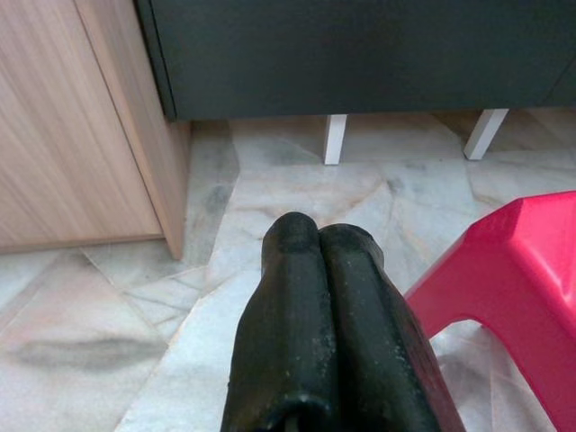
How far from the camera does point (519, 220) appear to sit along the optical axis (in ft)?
0.87

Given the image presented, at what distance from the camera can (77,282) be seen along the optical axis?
699 millimetres

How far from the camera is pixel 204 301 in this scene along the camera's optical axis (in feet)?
2.25

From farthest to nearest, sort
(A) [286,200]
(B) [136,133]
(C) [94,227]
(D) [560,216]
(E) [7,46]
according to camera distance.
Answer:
(A) [286,200]
(C) [94,227]
(B) [136,133]
(E) [7,46]
(D) [560,216]

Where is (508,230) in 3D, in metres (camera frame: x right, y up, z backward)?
(0.156, -0.011, -0.264)

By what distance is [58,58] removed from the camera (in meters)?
0.40

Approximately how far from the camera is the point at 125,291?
692mm

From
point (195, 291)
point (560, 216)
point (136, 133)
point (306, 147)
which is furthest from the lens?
point (306, 147)

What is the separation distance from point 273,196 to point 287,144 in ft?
0.63

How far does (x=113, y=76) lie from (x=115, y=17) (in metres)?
0.08

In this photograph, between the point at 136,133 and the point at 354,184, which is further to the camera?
the point at 354,184

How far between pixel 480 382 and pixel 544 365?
17.53 inches

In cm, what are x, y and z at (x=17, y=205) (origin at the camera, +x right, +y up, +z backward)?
(-42.8, 1.5, -56.5)

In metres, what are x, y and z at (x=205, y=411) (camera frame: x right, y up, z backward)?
(-0.135, -0.307, -0.568)

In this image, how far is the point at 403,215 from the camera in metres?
0.84

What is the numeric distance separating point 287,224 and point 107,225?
2.045ft

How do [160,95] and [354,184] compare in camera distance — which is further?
[354,184]

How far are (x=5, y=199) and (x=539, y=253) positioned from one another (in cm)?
67.7

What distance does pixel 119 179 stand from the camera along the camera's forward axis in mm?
551

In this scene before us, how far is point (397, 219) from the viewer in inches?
32.84

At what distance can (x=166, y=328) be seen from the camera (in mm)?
650

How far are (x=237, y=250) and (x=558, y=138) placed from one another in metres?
0.98

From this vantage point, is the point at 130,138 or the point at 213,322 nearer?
the point at 130,138
